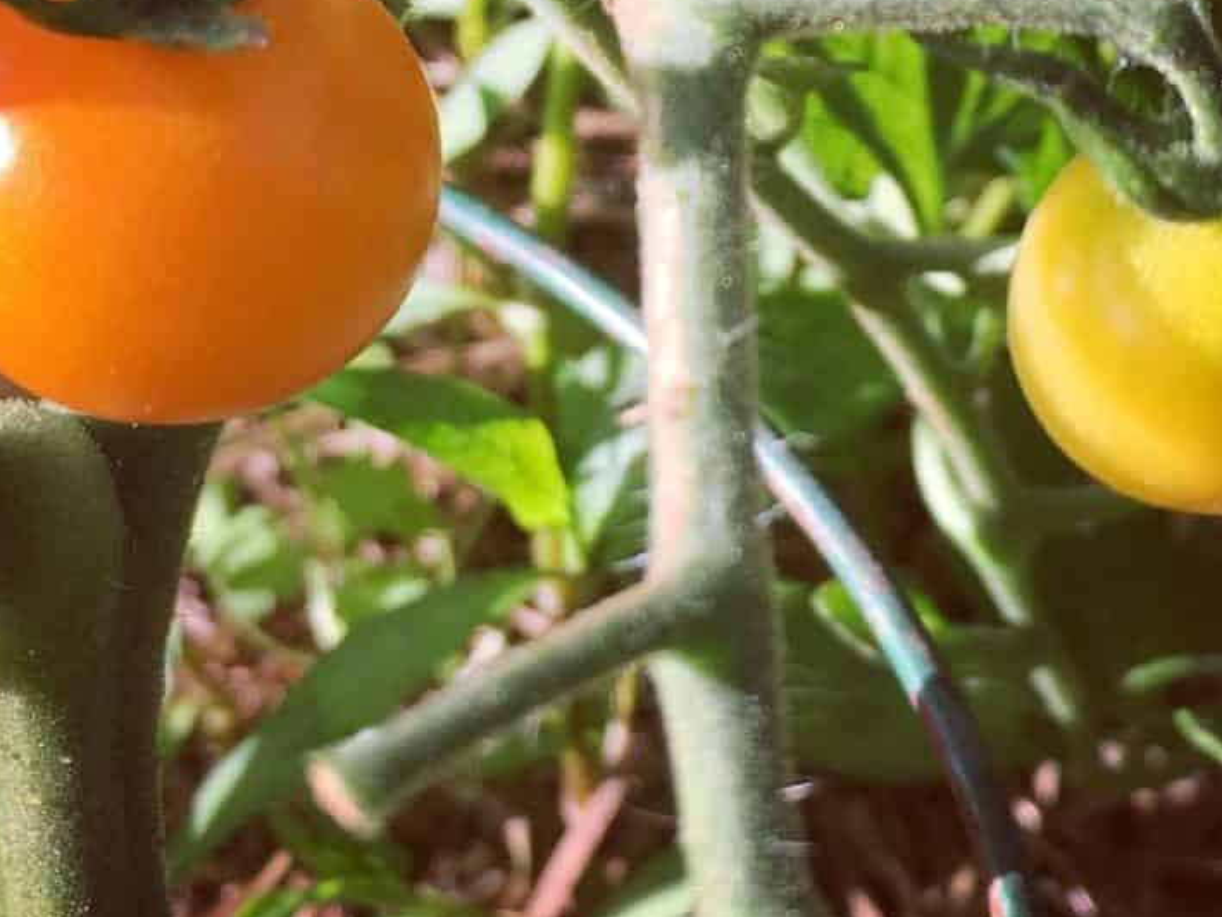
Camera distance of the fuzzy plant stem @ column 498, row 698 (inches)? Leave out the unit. 4.6
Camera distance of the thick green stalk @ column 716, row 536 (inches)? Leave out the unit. 5.0
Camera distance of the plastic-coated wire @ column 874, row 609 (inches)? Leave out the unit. 7.4
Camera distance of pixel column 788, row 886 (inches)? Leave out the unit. 4.9
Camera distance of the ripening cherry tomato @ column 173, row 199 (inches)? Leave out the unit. 5.5
